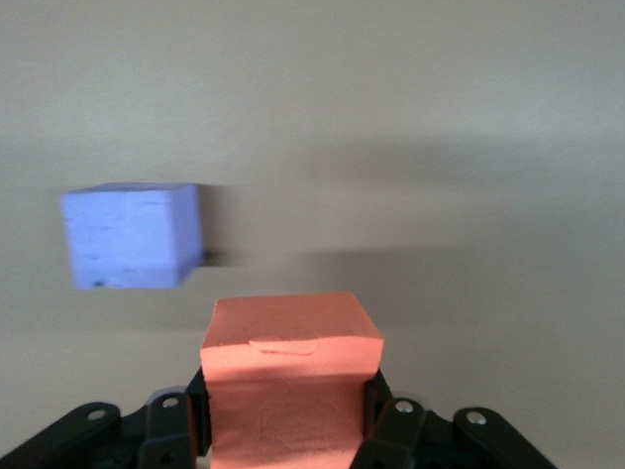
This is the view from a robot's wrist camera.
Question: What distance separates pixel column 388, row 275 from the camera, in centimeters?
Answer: 29

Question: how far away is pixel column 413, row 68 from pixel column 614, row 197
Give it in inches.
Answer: 7

